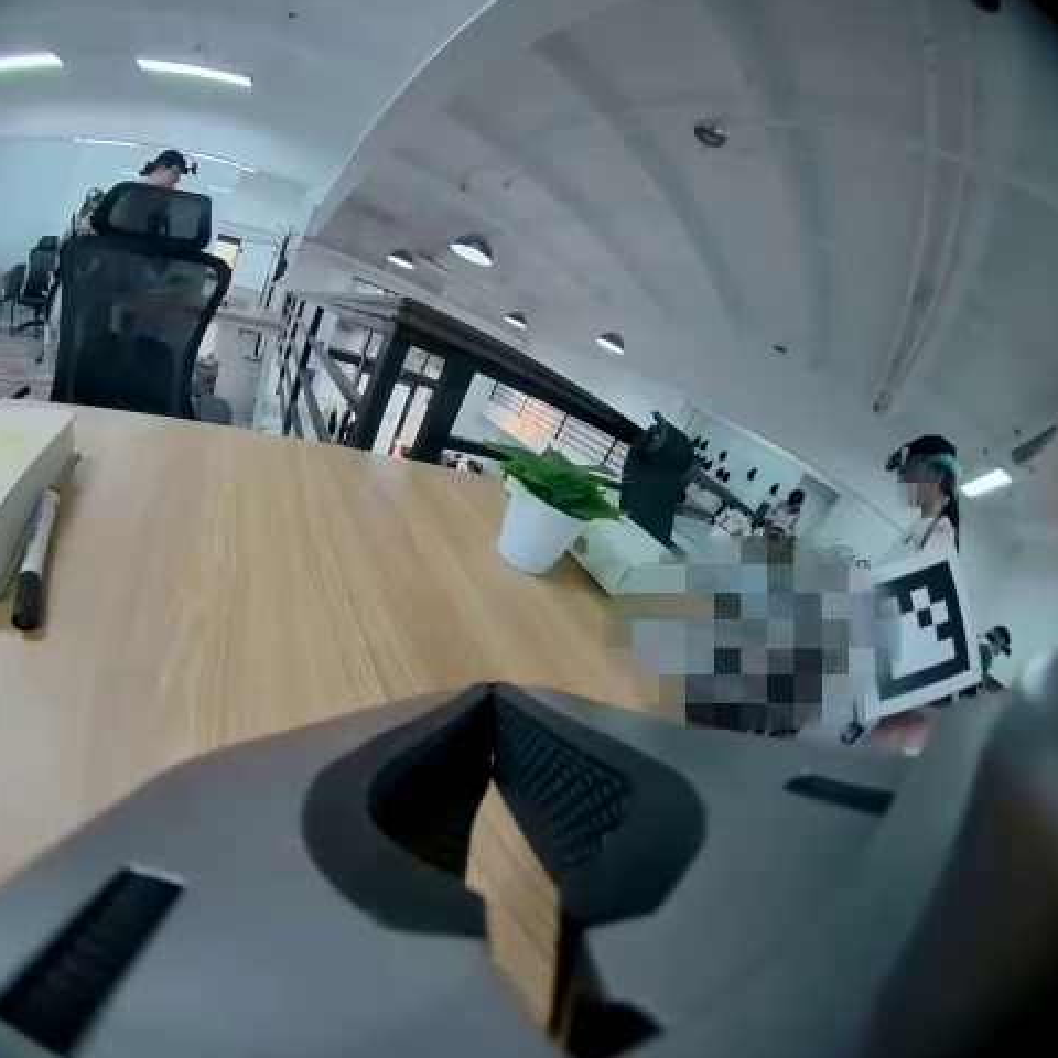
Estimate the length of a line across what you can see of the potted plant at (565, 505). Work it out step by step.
Physical span ≈ 12.1 cm
Opposite edges: (506, 511), (608, 502)
Apparent span = √((608 - 506)² + (511 - 502)²) = 102 px
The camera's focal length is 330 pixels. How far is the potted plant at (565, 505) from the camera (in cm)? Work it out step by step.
Depth = focal length · physical span / apparent span = 330 · 12.1 / 102 = 39.1 cm
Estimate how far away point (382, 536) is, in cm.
34.7
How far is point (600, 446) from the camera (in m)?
6.047
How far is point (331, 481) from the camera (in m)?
0.399
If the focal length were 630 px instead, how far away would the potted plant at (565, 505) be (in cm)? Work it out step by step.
Depth = focal length · physical span / apparent span = 630 · 12.1 / 102 = 74.7 cm
